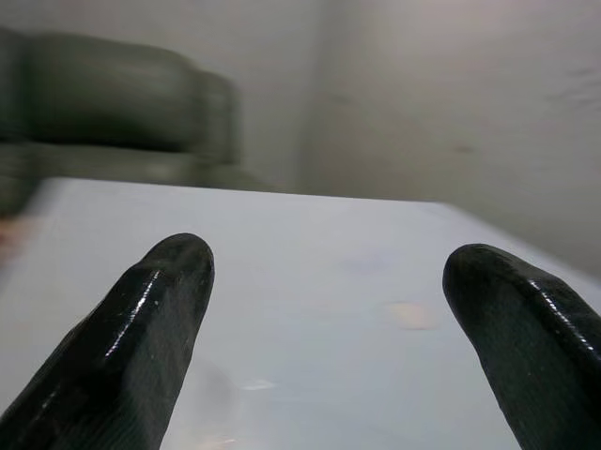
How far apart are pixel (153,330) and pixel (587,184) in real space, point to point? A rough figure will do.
95 centimeters

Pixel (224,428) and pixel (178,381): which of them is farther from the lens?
Pixel (224,428)

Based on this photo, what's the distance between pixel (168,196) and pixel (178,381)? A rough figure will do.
74 centimeters

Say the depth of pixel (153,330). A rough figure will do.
6 centimeters

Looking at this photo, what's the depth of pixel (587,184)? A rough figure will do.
78 centimeters

